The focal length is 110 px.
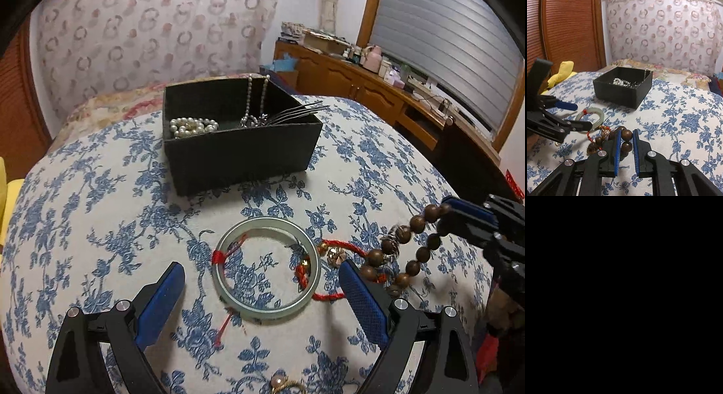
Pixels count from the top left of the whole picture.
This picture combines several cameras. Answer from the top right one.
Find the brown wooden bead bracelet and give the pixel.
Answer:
[626,140]

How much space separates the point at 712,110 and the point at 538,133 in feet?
1.272

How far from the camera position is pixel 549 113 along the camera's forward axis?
14.2cm

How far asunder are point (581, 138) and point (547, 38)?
93.3 centimetres

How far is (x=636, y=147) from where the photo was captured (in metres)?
0.086

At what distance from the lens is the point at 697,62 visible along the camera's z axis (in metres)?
1.633

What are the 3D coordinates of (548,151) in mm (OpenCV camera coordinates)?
(-161, 108, 162)

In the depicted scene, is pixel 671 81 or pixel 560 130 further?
pixel 671 81

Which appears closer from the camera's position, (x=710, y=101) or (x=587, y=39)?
(x=710, y=101)

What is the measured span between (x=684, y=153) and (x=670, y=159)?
3.0 centimetres

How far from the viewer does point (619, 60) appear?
1.475 metres

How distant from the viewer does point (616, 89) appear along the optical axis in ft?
0.836

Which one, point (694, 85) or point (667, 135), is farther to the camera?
point (694, 85)

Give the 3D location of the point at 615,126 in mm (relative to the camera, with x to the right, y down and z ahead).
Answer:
(-19, 60, 218)

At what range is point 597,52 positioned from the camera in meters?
1.331

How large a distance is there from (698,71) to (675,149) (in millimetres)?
2113

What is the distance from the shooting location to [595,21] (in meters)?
1.090

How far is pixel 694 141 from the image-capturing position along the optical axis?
6.55 inches
